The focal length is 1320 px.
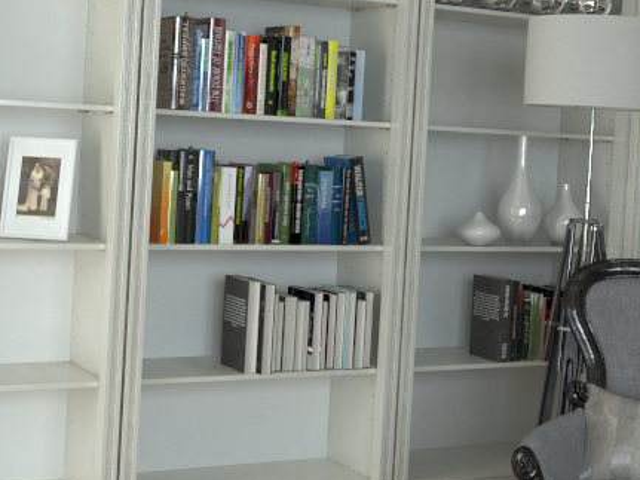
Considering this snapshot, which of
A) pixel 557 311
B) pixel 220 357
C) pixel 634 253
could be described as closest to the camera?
pixel 557 311

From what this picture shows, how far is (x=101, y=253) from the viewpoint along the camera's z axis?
3.98 metres

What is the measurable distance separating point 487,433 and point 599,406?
1.37 meters

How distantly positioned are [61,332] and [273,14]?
1278 mm

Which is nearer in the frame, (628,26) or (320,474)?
(628,26)

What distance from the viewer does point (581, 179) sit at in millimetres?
5015

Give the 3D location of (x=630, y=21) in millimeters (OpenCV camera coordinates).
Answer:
(911, -641, 3850)

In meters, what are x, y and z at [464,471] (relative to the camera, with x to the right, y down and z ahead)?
(0.50, 0.80, 4.65)

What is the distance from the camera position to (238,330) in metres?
4.22

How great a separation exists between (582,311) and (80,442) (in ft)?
5.19

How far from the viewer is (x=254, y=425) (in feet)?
15.0

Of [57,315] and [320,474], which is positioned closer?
[57,315]

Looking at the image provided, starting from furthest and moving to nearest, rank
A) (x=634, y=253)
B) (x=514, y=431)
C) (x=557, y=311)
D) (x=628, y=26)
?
1. (x=514, y=431)
2. (x=634, y=253)
3. (x=557, y=311)
4. (x=628, y=26)

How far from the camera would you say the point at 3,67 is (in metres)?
4.01

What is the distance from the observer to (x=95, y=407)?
4006 mm

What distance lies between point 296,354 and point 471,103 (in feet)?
4.10

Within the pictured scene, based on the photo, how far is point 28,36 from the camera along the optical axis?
404 cm

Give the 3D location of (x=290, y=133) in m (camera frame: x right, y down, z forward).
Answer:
(-0.10, -0.37, 4.53)

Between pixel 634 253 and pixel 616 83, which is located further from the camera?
pixel 634 253

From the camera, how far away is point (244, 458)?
4.57 m

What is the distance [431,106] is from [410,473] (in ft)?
4.30

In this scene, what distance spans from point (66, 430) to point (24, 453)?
15 centimetres

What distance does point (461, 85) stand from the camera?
16.0 feet
